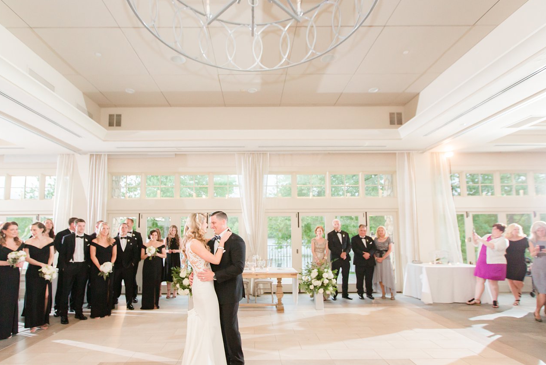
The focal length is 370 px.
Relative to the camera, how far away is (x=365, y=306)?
7.23m

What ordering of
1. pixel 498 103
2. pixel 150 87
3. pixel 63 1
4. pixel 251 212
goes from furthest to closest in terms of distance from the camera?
pixel 251 212
pixel 150 87
pixel 498 103
pixel 63 1

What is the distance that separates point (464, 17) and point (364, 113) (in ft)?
11.9

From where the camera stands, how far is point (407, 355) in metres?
4.41

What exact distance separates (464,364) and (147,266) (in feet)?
17.6

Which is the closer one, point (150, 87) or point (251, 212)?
point (150, 87)

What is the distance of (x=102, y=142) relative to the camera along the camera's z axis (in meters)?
7.83

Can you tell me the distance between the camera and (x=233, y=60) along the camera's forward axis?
19.5 ft

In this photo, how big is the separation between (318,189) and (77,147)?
5823 millimetres

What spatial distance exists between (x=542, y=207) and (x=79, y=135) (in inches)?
437

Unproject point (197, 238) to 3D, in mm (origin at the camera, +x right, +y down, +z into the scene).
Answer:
(-752, 556, 3599)

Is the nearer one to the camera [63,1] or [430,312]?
[63,1]

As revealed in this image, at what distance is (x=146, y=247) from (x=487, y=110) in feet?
21.4

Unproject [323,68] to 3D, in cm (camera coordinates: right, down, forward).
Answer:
(84, -193, 637)

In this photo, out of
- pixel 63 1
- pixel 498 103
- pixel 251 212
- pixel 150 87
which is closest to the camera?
pixel 63 1

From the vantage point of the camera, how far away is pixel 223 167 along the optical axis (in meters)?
9.13

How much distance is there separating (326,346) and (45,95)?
18.0 feet

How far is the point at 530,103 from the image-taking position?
5856 millimetres

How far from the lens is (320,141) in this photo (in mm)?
8125

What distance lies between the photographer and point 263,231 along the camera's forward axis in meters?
8.87

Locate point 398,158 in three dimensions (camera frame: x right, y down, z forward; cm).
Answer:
(305, -59, 917)

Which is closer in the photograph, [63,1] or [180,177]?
[63,1]

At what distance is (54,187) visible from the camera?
30.1 feet
